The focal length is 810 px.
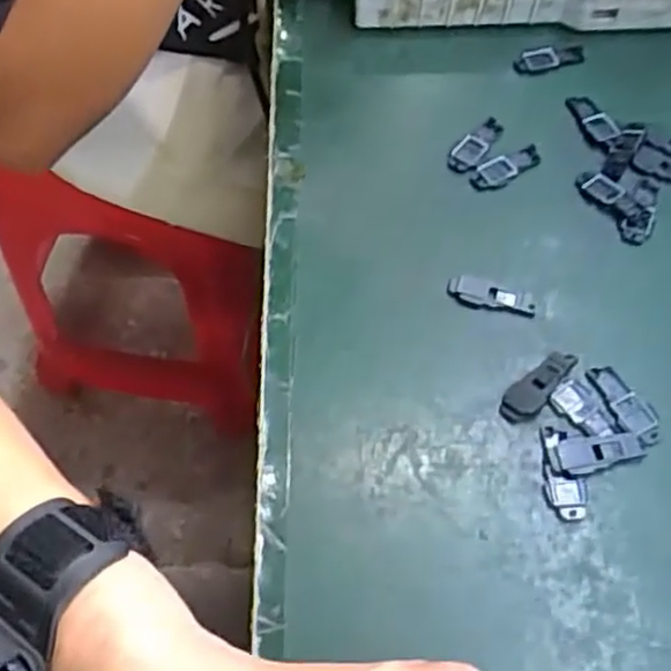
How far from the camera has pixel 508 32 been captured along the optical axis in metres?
0.470

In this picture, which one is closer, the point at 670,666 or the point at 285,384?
the point at 670,666

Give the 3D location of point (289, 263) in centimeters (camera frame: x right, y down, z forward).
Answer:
(-2.2, -3.4, 38.6)

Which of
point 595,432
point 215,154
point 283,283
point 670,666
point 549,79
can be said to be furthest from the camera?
point 215,154

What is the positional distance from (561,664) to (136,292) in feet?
3.337

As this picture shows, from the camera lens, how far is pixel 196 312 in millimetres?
922

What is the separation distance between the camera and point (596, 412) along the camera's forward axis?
13.74 inches

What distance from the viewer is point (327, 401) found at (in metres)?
0.350

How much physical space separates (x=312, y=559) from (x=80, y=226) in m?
0.620

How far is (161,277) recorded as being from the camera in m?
1.253

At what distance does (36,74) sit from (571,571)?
1.307ft

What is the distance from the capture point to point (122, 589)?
9.49 inches

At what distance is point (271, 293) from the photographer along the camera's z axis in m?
0.378

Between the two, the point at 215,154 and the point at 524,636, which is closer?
the point at 524,636

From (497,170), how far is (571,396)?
0.131 m

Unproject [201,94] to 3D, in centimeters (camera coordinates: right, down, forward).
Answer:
(-10.8, -19.4, 65.0)

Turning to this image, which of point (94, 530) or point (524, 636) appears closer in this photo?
point (94, 530)

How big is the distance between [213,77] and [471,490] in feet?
1.470

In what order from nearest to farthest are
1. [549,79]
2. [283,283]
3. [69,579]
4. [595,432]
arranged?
[69,579]
[595,432]
[283,283]
[549,79]

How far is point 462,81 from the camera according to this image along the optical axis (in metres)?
0.443

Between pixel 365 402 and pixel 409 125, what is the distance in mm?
162

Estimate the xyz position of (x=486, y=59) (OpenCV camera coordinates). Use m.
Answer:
(0.084, -0.154, 0.454)

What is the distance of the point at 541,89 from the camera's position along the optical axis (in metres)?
0.449
